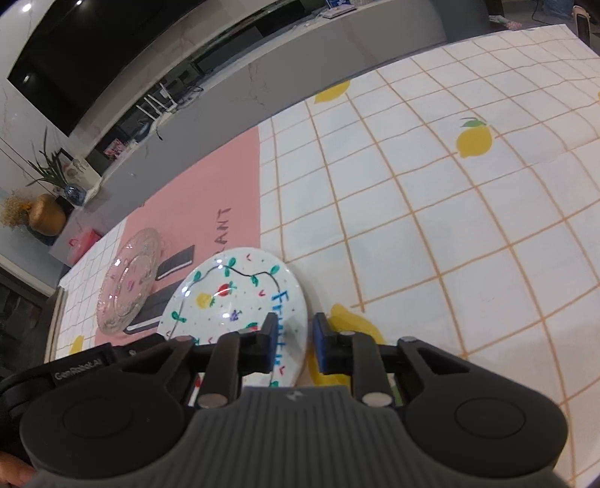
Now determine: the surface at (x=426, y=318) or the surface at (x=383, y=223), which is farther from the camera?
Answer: surface at (x=383, y=223)
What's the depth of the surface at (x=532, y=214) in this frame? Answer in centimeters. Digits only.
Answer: 12.8
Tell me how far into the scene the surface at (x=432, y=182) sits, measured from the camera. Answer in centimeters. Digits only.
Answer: 17.8
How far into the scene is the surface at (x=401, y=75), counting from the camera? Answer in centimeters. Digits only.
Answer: 26.0
